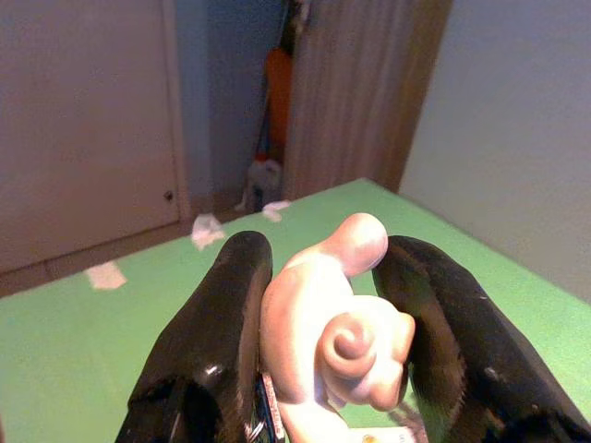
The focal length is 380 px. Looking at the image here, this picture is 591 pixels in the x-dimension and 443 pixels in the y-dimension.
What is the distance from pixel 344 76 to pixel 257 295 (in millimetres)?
864

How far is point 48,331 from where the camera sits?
359mm

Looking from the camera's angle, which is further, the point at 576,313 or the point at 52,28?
the point at 52,28

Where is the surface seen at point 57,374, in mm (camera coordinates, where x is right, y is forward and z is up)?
(-209, 326, -131)

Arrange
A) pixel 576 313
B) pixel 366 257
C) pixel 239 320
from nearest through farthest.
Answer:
pixel 239 320 → pixel 366 257 → pixel 576 313

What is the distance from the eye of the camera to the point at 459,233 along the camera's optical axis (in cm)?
56.1

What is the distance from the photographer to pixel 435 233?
558 mm

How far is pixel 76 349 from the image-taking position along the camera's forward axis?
34.7 centimetres

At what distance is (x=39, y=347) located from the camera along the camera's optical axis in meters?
0.344

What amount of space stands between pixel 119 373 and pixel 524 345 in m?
0.354

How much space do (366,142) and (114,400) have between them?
719 millimetres

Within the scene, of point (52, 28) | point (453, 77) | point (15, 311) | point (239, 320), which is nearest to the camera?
point (239, 320)

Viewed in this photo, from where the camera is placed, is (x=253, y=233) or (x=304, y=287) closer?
(x=304, y=287)

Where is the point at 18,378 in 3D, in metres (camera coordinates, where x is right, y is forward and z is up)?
(-0.238, 0.320, -0.132)

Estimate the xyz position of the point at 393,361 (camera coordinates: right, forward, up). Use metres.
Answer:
(0.018, 0.070, -0.026)

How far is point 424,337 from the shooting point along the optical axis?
0.070 meters

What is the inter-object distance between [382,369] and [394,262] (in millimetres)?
26

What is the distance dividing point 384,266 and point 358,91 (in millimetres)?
820

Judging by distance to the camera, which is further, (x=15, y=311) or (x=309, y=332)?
(x=15, y=311)

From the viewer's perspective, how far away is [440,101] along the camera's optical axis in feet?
1.888

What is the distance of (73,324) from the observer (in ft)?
1.205

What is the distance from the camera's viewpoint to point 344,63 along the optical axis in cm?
84.6

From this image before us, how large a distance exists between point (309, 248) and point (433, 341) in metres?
0.035
